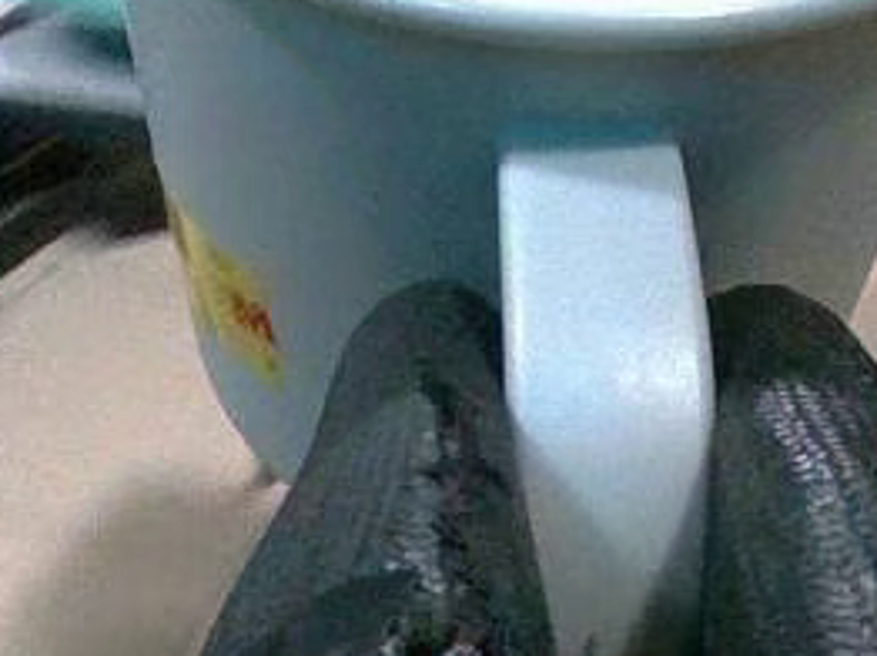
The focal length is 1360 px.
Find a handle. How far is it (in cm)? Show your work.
Position in the image: (600, 262)
Edges: (520, 454), (707, 445)
Size in pixels = sqrt((707 - 520)^2 + (454 - 445)^2) = 187 px
True size ≈ 1.0 cm
Distance = focal length * true size / size in pixels = 1360 * 1.0 / 187 = 7.3 cm
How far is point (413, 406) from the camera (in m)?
0.071
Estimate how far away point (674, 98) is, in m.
0.085
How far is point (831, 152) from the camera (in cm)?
9.7
